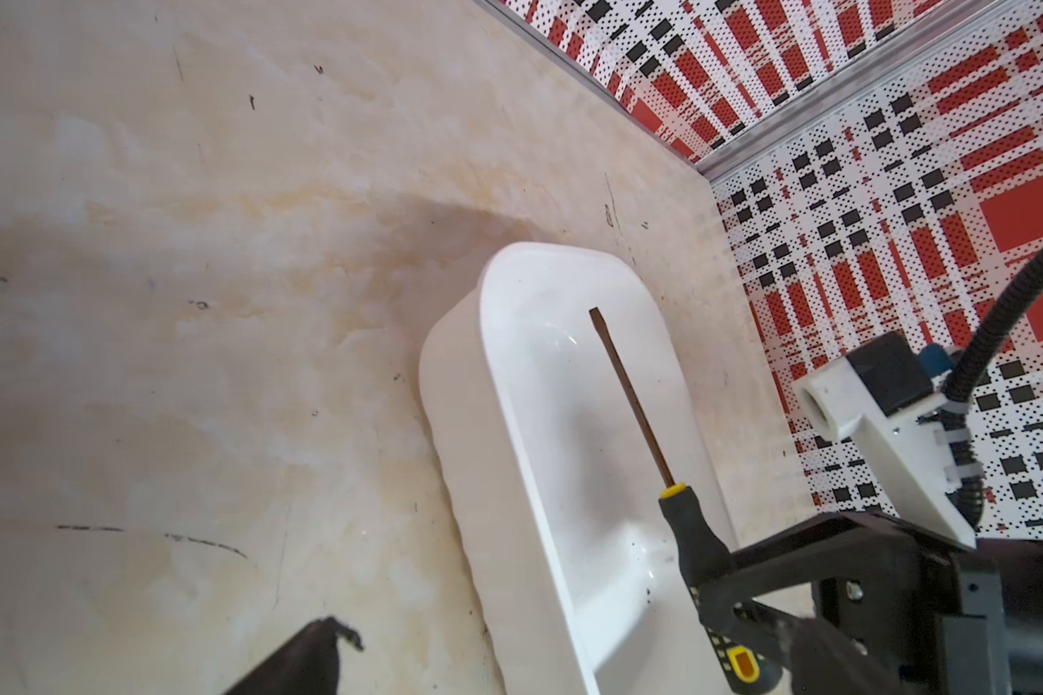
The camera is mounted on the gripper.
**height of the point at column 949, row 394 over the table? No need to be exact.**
19 cm

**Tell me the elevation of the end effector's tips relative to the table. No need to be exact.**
12 cm

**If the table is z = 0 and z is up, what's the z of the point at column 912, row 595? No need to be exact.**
15 cm

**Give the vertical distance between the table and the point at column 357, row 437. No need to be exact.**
0 cm

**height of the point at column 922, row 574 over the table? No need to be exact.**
16 cm

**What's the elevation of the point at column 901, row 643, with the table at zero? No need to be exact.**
15 cm

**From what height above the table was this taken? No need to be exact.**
19 cm

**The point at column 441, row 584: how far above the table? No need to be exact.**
0 cm

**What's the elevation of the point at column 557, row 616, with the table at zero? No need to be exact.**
6 cm

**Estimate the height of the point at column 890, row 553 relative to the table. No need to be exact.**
15 cm

